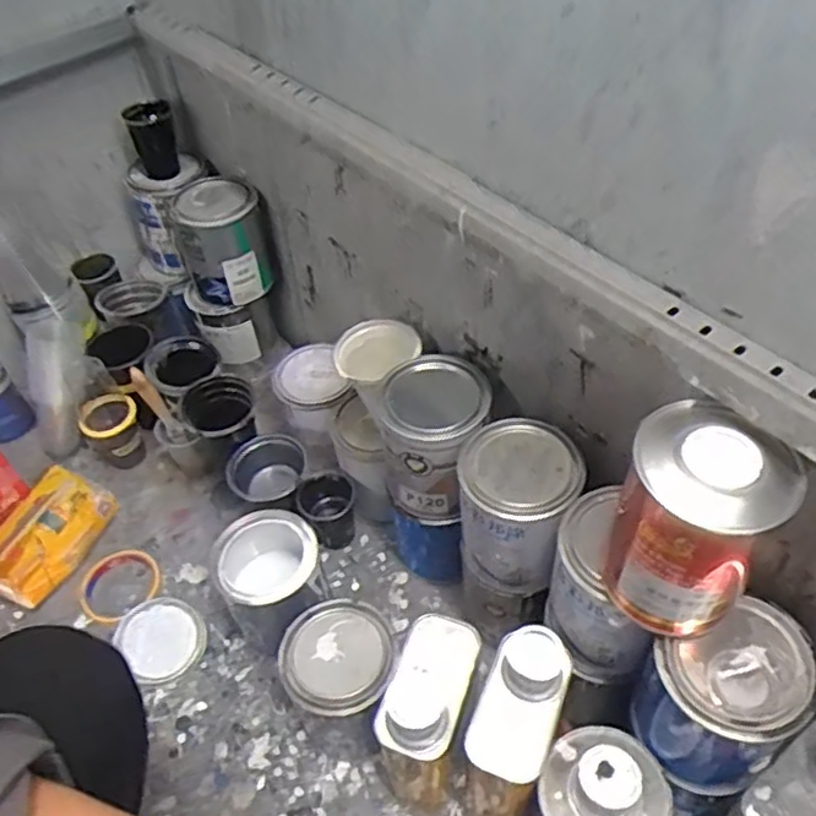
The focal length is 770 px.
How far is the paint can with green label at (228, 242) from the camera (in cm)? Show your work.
Edge pixels: (208, 177), (237, 307)
Actual span ≈ 17.6 cm
Span in the image = sqrt((237 - 208)^2 + (307 - 177)^2) = 133 px
Distance = focal length * actual span / span in the image = 770 * 17.6 / 133 = 101.9 cm
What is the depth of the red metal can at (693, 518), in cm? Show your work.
Edge pixels: (747, 420), (626, 616)
Actual span ≈ 15.6 cm
Span in the image = sqrt((747 - 626)^2 + (616 - 420)^2) = 230 px
Distance = focal length * actual span / span in the image = 770 * 15.6 / 230 = 52.2 cm
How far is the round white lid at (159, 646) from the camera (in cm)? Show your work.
Edge pixels: (126, 662), (200, 614)
Actual span ≈ 9.9 cm
Span in the image = sqrt((200 - 126)^2 + (662 - 614)^2) = 88 px
Distance = focal length * actual span / span in the image = 770 * 9.9 / 88 = 86.6 cm
